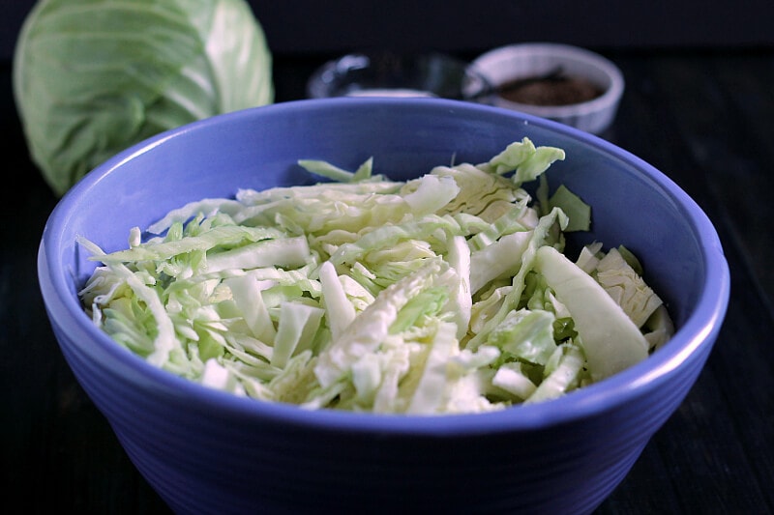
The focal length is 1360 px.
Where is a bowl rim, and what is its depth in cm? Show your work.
Location: (401, 425)
Edges: (38, 271), (720, 324)
Size in pixels = √((720 - 38)² + (324 - 271)²) = 684 px
Actual size ≈ 20.9 cm
Depth = focal length · actual size / size in pixels = 1360 · 20.9 / 684 = 41.6 cm
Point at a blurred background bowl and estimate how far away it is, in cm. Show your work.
Location: (396, 75)
Edges: (311, 77), (485, 81)
Size in pixels = √((485 - 311)² + (81 - 77)²) = 174 px
Actual size ≈ 11.4 cm
Depth = focal length · actual size / size in pixels = 1360 · 11.4 / 174 = 89.1 cm
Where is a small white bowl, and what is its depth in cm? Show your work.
Location: (546, 64)
Edges: (474, 60), (619, 99)
Size in pixels = √((619 - 474)² + (99 - 60)²) = 150 px
Actual size ≈ 9.9 cm
Depth = focal length · actual size / size in pixels = 1360 · 9.9 / 150 = 89.8 cm
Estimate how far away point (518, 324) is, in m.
0.466
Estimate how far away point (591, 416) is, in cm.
40.1
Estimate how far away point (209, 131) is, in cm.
53.6
